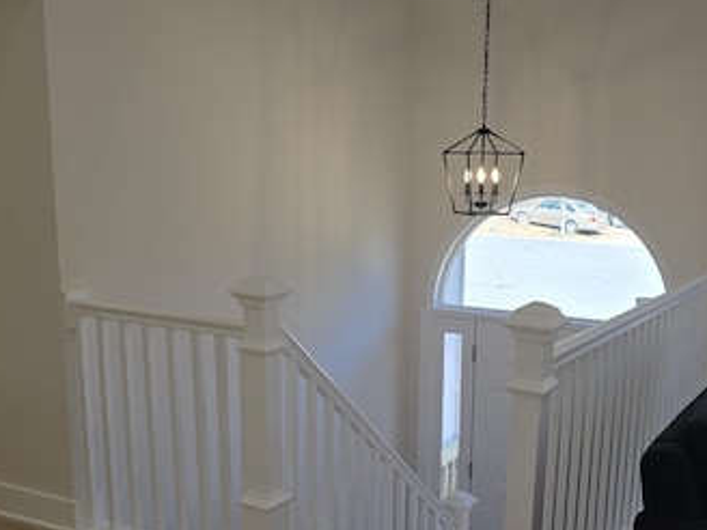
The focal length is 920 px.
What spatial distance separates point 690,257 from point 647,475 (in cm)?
338

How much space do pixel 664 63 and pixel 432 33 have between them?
154 cm

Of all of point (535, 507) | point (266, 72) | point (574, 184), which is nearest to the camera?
point (535, 507)

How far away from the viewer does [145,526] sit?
157 inches

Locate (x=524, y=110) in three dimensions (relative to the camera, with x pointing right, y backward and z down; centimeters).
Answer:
(110, -596, -98)

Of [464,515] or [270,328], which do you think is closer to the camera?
[270,328]

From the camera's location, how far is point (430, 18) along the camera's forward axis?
20.4ft

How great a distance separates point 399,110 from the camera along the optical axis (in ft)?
20.5

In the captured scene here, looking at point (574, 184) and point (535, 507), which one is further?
point (574, 184)

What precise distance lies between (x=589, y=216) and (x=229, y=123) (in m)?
2.61

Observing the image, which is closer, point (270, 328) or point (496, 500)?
point (270, 328)

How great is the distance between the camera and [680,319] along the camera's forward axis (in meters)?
4.26

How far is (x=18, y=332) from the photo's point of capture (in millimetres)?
3803

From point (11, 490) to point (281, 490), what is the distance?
1301mm

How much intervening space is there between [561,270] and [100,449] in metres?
3.56

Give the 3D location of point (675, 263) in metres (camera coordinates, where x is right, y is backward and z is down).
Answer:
(1.96, -5.52, -0.01)

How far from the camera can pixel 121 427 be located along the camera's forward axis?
3869 mm

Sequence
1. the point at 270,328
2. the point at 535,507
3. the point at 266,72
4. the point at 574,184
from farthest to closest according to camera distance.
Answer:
the point at 574,184 → the point at 266,72 → the point at 270,328 → the point at 535,507

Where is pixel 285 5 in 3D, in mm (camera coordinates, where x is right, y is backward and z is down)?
(-345, -4973, -1336)

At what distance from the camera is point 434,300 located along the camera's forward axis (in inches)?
254

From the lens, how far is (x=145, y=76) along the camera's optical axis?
4060 mm

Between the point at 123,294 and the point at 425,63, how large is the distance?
305 cm

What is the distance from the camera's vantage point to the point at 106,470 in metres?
3.70
